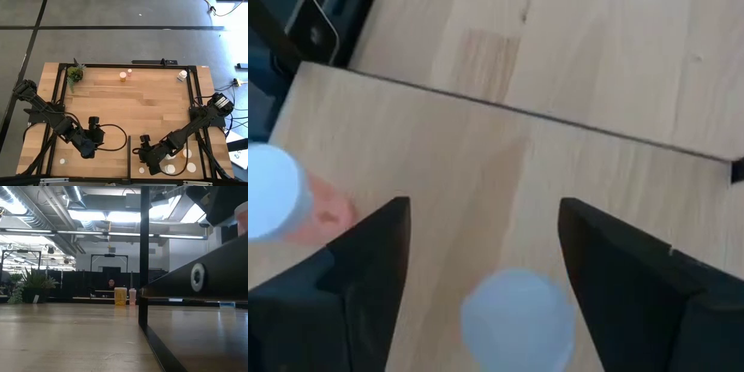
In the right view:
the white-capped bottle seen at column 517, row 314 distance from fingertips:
3 centimetres.
